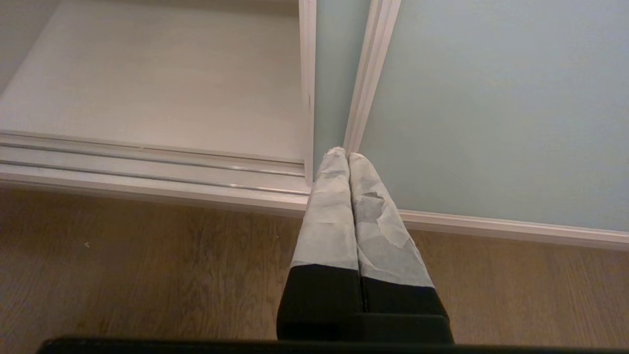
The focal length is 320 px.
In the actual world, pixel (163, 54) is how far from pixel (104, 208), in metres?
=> Approximately 0.402 meters.
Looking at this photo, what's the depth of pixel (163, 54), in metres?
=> I'd say 0.797 meters.
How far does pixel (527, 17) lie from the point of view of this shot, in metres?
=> Around 0.241 meters.
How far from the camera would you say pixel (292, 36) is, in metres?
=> Its depth is about 0.816 meters.
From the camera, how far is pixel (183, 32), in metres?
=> The depth is 0.830 meters.
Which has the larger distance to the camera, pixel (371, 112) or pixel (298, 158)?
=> The more distant is pixel (298, 158).
